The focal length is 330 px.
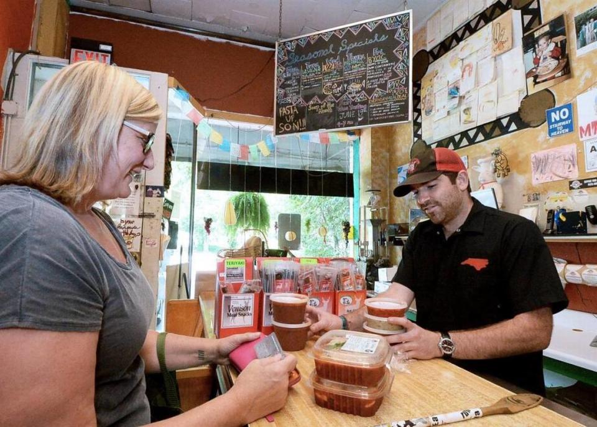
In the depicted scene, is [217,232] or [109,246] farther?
[217,232]

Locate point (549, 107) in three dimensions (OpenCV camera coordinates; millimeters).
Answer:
(1977, -835, 2613)

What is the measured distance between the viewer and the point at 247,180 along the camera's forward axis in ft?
14.3

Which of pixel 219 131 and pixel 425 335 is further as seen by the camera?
pixel 219 131

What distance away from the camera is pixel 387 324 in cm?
118

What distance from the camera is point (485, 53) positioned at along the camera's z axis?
3156mm

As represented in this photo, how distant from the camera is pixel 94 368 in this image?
0.71 metres

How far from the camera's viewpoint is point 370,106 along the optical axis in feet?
9.98

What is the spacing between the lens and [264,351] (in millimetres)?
1024

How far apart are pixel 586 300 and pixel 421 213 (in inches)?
69.9

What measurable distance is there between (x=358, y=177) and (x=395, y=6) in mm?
2147

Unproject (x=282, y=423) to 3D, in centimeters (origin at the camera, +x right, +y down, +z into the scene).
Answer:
(-4, 51, 81)

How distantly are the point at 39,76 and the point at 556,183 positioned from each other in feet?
13.4

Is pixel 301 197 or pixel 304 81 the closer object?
pixel 304 81

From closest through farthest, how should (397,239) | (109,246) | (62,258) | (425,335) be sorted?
(62,258) < (109,246) < (425,335) < (397,239)

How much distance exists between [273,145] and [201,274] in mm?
2175

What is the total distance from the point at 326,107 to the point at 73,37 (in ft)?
8.68

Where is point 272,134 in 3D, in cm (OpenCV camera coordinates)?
(-36, -108, 450)

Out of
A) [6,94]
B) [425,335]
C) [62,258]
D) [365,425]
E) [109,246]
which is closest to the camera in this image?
[62,258]

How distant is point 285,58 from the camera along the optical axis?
11.0ft

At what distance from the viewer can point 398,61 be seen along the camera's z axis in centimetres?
290

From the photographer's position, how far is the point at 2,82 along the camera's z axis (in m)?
2.44

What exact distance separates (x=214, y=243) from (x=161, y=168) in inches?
64.4
